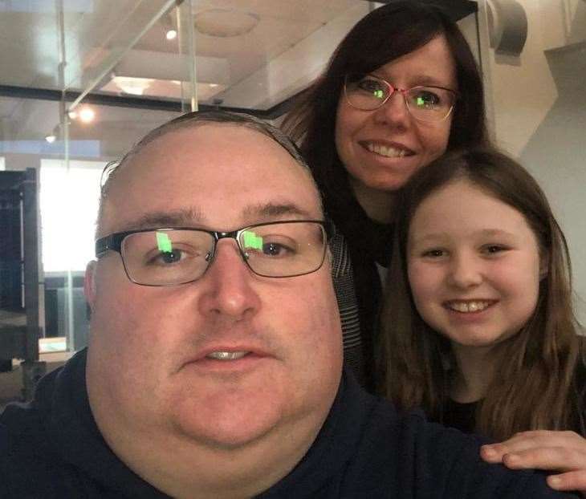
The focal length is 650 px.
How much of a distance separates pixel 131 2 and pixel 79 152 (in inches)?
46.7

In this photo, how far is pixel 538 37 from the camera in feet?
8.40

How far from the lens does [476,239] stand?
115cm

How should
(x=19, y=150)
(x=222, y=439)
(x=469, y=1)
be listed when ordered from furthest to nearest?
(x=19, y=150), (x=469, y=1), (x=222, y=439)

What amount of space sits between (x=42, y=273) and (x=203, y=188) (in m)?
2.83

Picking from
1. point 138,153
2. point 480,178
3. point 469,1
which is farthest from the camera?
point 469,1

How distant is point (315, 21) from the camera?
360 cm

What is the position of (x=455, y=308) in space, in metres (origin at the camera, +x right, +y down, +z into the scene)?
(0.30, 0.11, 1.18)

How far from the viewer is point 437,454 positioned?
2.77ft

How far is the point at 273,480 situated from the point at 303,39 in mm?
3330

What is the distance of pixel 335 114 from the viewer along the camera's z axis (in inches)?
57.1

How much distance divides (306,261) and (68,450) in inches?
15.0

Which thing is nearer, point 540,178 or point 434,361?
point 434,361

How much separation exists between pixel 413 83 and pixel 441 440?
75 cm

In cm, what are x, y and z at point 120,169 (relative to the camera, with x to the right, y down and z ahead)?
(-24, -11, 90)

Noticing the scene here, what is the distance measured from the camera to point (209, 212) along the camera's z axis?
0.80 m

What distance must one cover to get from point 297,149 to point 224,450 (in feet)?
1.56

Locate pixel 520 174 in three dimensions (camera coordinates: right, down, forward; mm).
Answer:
(431, -142, 1233)

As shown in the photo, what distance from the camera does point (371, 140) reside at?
4.42 feet

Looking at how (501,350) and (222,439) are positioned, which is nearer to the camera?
(222,439)

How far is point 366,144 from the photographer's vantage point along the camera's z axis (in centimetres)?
136

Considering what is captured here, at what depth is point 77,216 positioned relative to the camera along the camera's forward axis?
3.72m
